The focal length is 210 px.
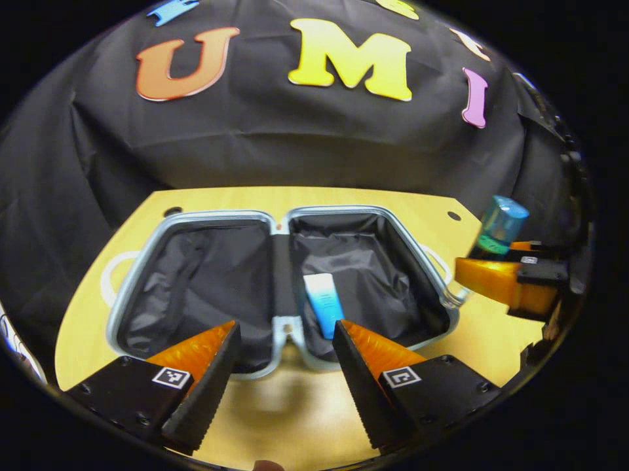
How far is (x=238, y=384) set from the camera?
0.173 m

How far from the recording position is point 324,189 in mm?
601

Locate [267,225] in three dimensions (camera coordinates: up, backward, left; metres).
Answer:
(0.020, -0.343, 0.078)

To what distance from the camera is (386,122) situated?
476 mm

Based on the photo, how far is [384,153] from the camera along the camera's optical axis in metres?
0.546

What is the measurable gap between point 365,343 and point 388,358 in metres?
0.021

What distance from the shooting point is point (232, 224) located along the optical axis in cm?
34.3

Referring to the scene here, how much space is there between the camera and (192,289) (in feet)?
0.799

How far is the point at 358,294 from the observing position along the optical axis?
1.011 feet

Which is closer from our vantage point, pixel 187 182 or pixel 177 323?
pixel 177 323

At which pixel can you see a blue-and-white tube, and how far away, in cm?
(324, 303), 27.0 cm

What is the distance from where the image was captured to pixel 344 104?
0.431m

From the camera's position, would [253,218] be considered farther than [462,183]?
No

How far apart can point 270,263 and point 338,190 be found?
40.2 cm

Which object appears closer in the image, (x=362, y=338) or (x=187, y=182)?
(x=362, y=338)

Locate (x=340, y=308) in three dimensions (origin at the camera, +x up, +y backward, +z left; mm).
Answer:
(-113, -270, -37)

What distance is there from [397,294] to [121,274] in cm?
48.7

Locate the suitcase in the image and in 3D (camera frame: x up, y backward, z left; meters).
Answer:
[156, 244], at (-0.016, -0.259, 0.245)

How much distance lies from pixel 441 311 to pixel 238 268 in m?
0.296
